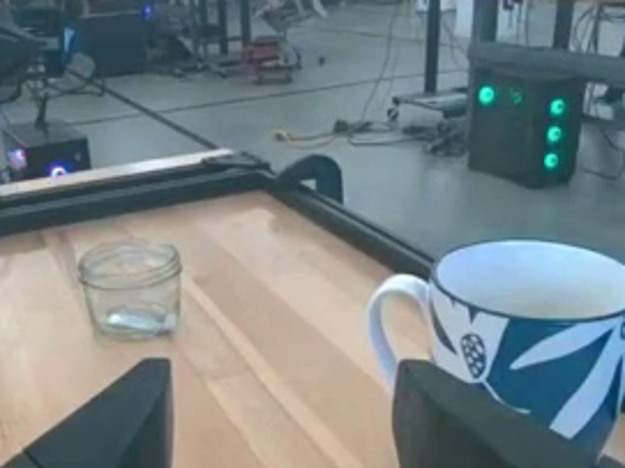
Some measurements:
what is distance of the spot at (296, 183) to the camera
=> 79.2 cm
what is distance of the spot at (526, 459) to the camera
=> 8.1 cm
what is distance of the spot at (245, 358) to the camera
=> 48.7 cm
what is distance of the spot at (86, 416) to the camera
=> 8.5 cm
